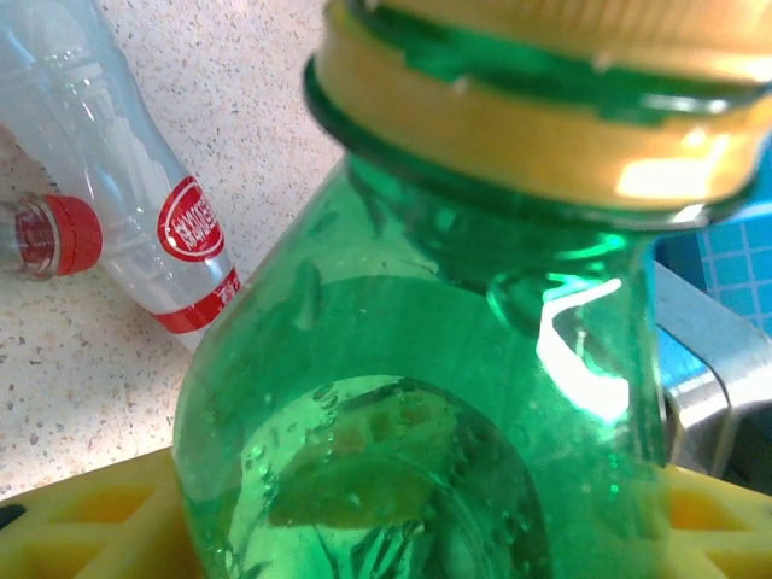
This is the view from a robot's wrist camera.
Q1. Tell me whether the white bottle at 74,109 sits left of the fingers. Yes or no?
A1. yes

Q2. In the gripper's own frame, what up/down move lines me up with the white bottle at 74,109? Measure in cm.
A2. Shift 5.4 cm up.

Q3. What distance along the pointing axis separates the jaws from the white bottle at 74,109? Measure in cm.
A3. Around 10.9 cm forward.

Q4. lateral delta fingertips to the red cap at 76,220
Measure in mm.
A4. 116 mm to the left or so.

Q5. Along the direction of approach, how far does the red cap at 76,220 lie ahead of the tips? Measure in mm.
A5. 93 mm ahead.

